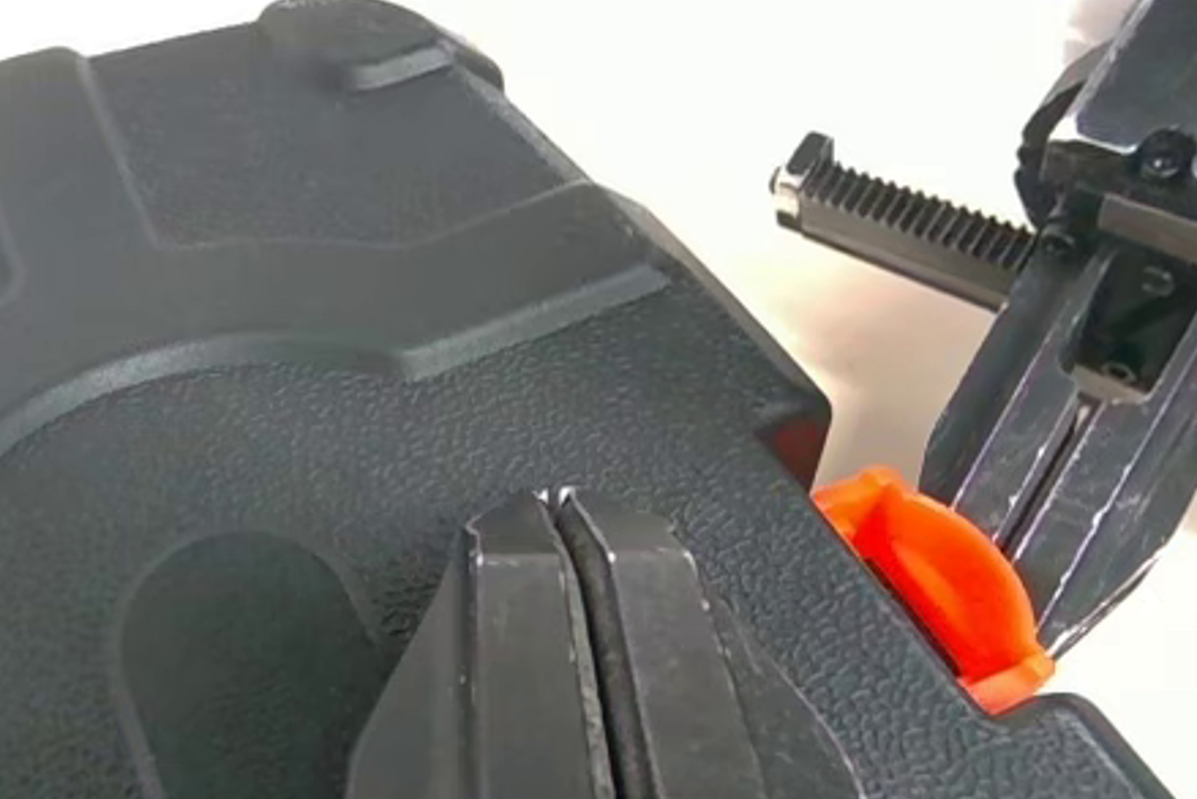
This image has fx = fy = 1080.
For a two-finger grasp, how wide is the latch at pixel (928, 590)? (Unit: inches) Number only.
0.4

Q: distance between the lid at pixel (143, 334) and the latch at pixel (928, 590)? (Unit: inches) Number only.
3.6

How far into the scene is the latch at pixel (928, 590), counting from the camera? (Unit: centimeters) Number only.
10.7

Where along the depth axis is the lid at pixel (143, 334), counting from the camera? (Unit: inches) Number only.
5.0

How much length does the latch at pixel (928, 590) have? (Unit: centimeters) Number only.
2.7

